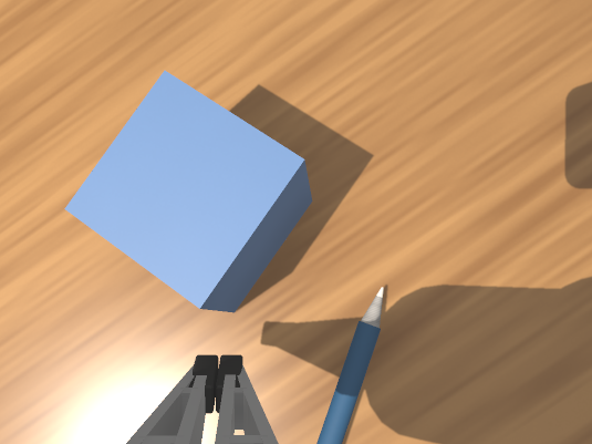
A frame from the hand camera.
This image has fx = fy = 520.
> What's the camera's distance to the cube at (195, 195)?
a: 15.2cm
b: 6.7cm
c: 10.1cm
a
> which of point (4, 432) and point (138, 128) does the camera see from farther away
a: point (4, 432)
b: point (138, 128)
a
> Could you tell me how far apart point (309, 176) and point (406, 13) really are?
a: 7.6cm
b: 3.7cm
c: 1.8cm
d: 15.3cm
a
